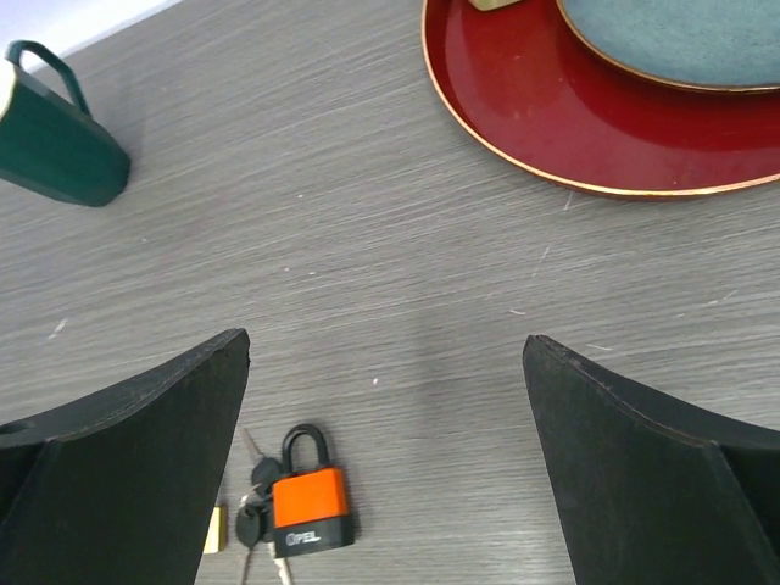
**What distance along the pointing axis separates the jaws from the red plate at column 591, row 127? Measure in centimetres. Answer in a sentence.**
That'd be 17.5 centimetres.

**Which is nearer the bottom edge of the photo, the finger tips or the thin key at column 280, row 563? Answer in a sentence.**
The thin key at column 280, row 563 is closer to the bottom edge than the finger tips.

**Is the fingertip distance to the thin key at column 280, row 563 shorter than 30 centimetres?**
Yes.

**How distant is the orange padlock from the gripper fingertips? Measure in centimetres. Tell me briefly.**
Around 16.2 centimetres, I'd say.

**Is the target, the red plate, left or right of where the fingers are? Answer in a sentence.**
I'd say right.

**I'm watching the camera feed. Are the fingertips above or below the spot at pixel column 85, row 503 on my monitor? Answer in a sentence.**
In the photo, the fingertips are above the spot at pixel column 85, row 503.

